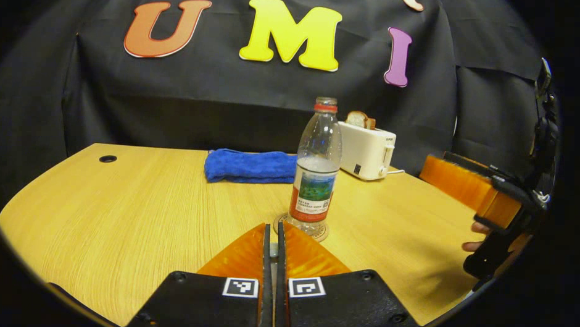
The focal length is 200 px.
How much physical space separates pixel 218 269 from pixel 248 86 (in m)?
0.571

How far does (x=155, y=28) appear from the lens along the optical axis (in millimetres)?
385

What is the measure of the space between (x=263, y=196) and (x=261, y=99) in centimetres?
34.5

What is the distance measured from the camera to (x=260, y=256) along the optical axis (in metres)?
0.101

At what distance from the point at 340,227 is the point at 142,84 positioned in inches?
26.76

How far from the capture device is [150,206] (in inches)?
10.32

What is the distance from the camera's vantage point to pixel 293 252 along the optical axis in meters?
0.107

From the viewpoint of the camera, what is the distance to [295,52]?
1.782 ft

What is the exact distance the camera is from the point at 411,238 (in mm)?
290

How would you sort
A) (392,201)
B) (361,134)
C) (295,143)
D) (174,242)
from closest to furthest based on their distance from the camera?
(174,242), (392,201), (361,134), (295,143)

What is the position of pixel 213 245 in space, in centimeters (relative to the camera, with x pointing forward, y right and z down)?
(22.8, -9.9, 12.7)

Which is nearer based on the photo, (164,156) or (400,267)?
(400,267)

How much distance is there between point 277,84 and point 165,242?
555 mm

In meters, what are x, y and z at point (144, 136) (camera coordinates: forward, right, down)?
(0.501, -0.464, -0.087)

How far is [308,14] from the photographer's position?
1.630 ft

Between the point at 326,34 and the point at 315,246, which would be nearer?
the point at 315,246

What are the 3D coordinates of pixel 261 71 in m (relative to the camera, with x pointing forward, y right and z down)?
(0.540, -0.083, -0.319)

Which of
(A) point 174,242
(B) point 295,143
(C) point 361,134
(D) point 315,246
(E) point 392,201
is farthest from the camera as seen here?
(B) point 295,143

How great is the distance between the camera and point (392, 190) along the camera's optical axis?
50.3 cm

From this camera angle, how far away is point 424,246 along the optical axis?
26.3 cm

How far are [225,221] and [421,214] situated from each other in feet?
1.375

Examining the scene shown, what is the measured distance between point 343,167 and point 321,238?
0.362 metres

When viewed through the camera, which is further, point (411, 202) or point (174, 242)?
point (411, 202)
